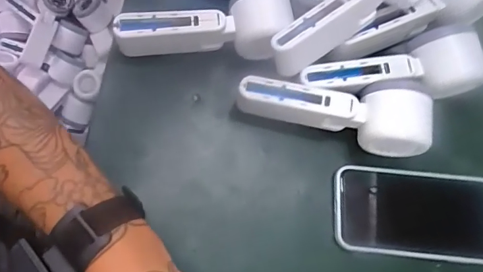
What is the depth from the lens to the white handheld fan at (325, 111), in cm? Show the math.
Opposite edges: (237, 108), (432, 124)
Actual size across the line of sight: about 17.3 cm
Size in the image = sqrt((432 - 237)^2 + (124 - 108)^2) = 196 px
Focal length: about 420 px
Depth = focal length * actual size / size in the image = 420 * 17.3 / 196 = 37.1 cm
